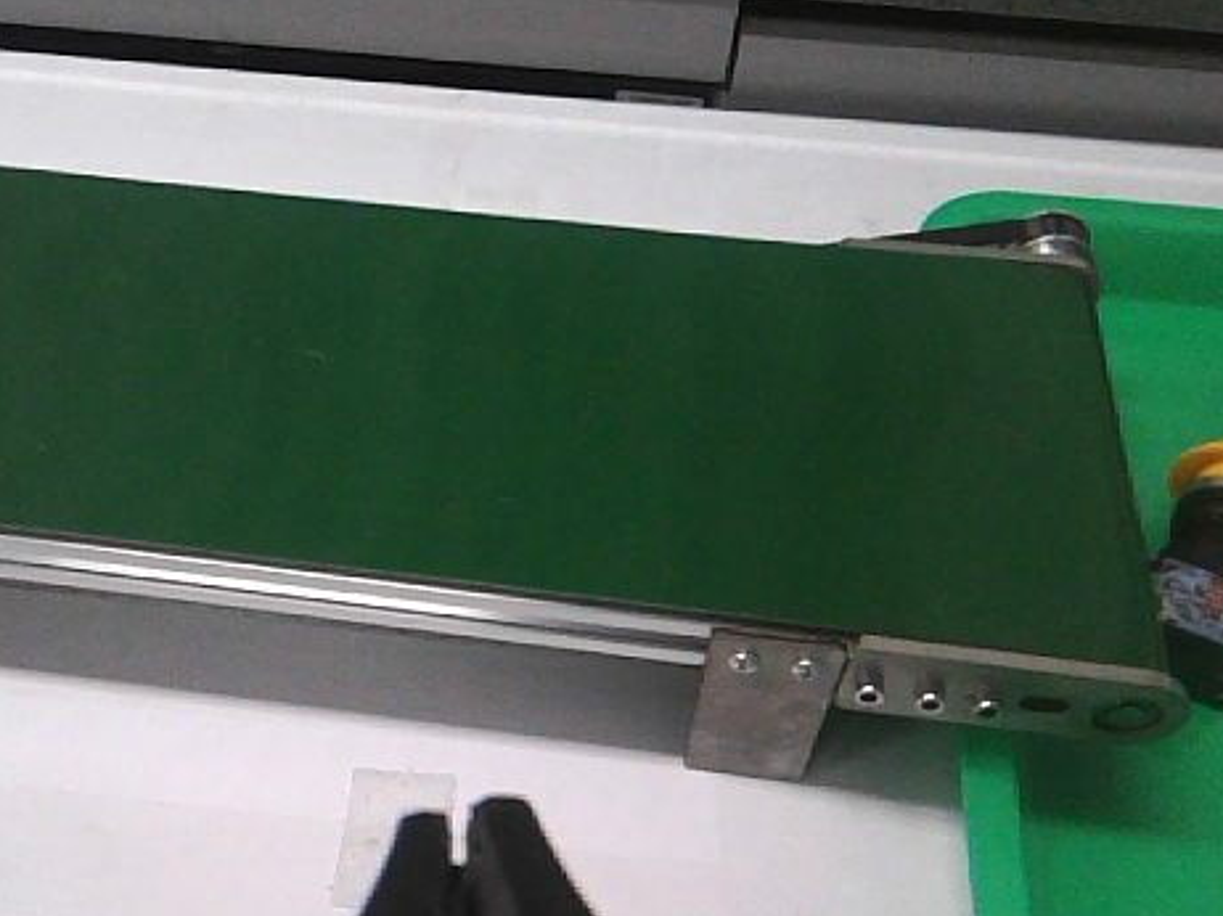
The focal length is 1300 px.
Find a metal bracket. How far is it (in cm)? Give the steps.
Pixel: (769, 681)
Edges: (702, 689), (823, 715)
Size in pixels = √((823 - 702)² + (715 - 689)²) = 124 px
Physical size ≈ 3.3 cm
Distance from the camera = focal length × physical size / size in pixels = 1300 × 3.3 / 124 = 34.6 cm
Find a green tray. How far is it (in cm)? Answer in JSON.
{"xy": [1139, 872], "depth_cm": 35.5}
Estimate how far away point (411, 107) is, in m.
0.575
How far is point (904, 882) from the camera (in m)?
0.357
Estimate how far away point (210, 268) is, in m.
0.407
